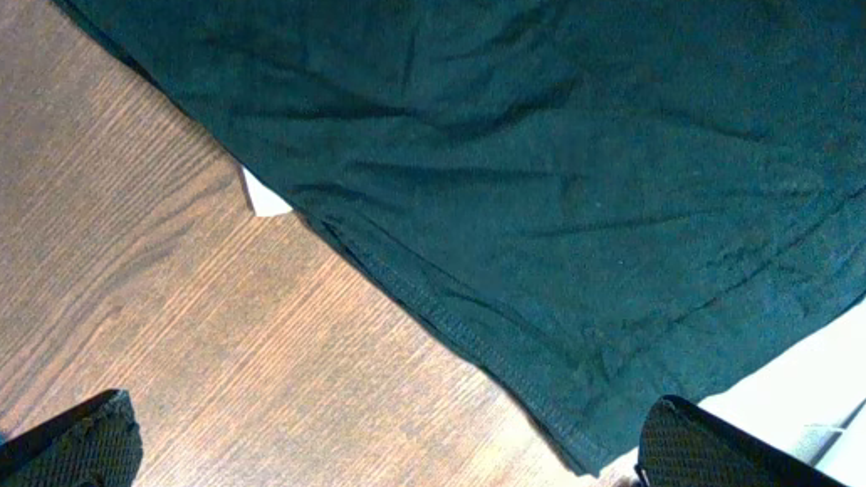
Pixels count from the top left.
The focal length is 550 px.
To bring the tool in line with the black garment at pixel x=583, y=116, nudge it right.
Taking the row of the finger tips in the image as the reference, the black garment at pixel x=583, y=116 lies above it.
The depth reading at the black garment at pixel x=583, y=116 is 31 cm.
